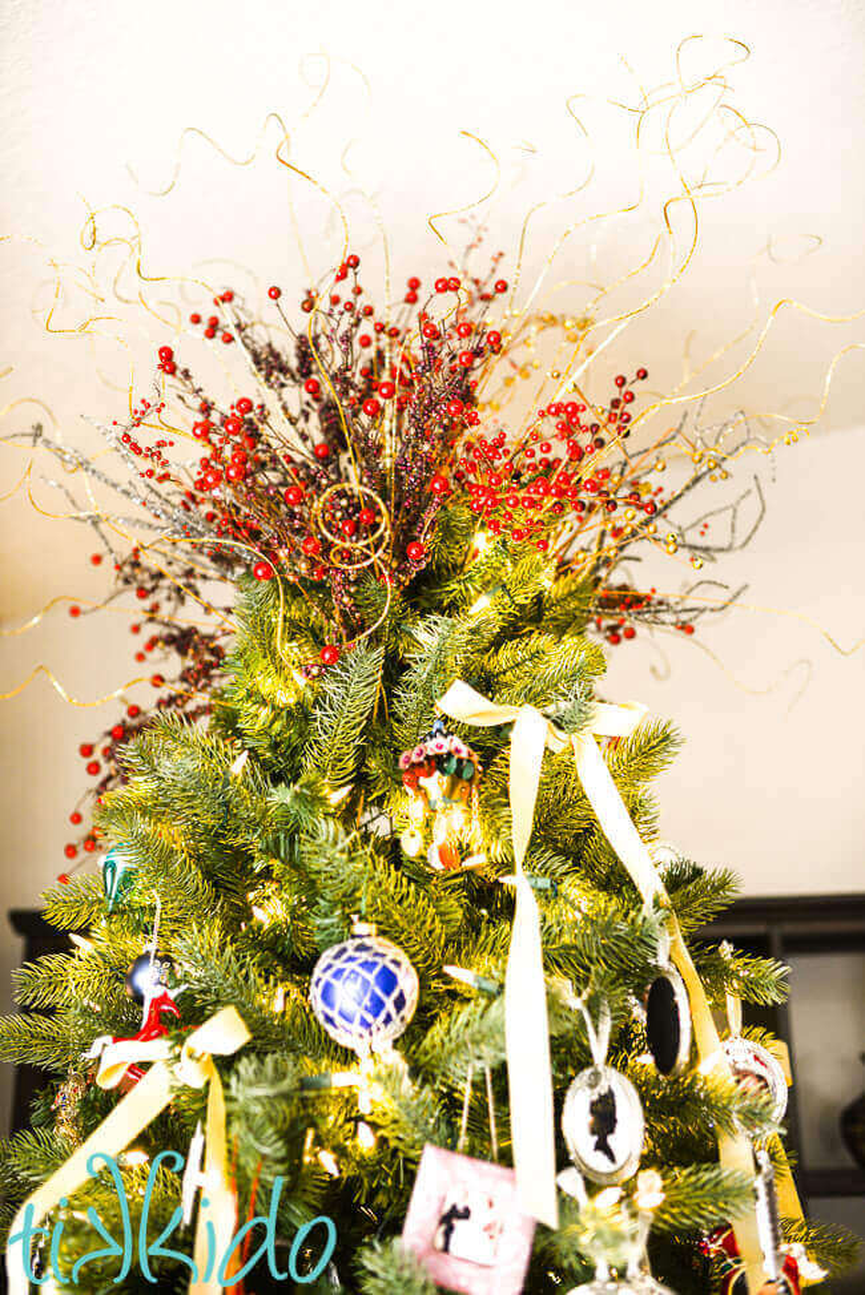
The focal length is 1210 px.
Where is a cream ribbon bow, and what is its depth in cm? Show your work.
Position in the image: (522, 955)
Endpoints: (506, 707), (542, 1222)
Size in pixels = √((542 - 506)² + (1222 - 707)²) = 516 px
Physical size ≈ 32.2 cm
Depth = focal length × physical size / size in pixels = 1210 × 32.2 / 516 = 75.5 cm
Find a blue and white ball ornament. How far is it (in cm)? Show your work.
Position in the image: (363, 992)
Endpoints: (363, 935), (363, 1053)
Size in pixels = 1053 - 935 = 118 px
Physical size ≈ 7.6 cm
Depth = focal length × physical size / size in pixels = 1210 × 7.6 / 118 = 77.9 cm
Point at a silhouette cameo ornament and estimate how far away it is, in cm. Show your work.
Position in the image: (603, 1113)
Endpoints: (582, 1000), (608, 1185)
Size in pixels = √((608 - 582)² + (1185 - 1000)²) = 187 px
Physical size ≈ 11.7 cm
Depth = focal length × physical size / size in pixels = 1210 × 11.7 / 187 = 75.7 cm
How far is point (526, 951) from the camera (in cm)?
77.6
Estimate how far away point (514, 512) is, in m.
1.068
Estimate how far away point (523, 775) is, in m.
0.859
